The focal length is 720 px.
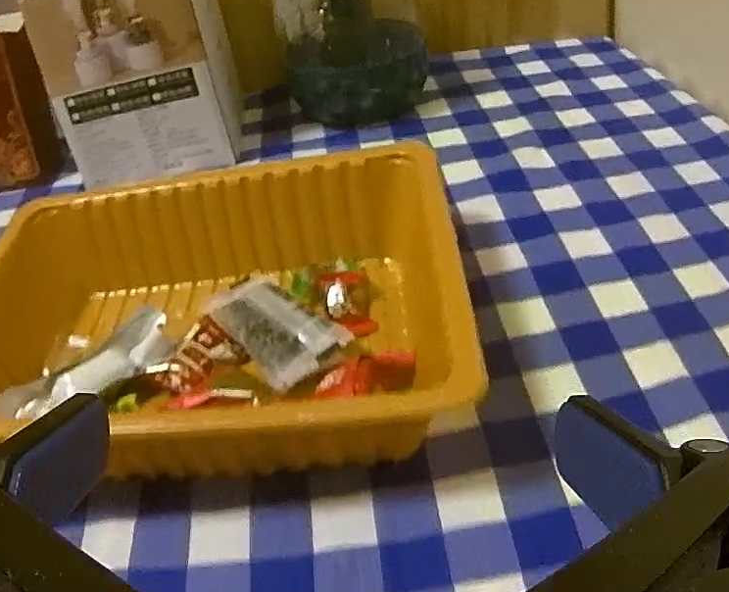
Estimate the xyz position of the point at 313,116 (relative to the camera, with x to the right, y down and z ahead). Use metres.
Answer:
(-0.044, -0.154, 0.618)

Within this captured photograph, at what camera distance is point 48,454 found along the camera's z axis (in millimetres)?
105

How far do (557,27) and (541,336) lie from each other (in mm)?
450

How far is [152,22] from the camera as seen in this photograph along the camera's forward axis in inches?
19.93

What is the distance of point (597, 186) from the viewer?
49.3 cm

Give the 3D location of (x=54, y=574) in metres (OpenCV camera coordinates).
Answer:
(-0.030, 0.028, 0.064)

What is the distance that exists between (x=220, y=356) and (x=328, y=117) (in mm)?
291

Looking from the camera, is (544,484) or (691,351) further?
(691,351)

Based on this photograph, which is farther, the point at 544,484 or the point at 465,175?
the point at 465,175

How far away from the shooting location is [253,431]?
280 millimetres

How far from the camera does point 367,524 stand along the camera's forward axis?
309mm

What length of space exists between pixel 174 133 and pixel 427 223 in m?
0.28

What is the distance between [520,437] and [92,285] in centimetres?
29.7

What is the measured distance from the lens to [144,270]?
0.47 meters

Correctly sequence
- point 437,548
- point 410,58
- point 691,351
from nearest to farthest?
point 437,548 → point 691,351 → point 410,58

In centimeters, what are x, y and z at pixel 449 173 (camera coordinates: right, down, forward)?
(6.2, -8.9, 53.0)

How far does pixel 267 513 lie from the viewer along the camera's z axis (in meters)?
0.32

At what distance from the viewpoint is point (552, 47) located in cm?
70.1

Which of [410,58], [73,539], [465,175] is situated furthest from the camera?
[410,58]

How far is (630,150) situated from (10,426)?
0.46 m

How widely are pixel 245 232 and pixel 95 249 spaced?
0.10 m

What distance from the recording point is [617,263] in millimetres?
424

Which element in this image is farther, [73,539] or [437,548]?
[73,539]
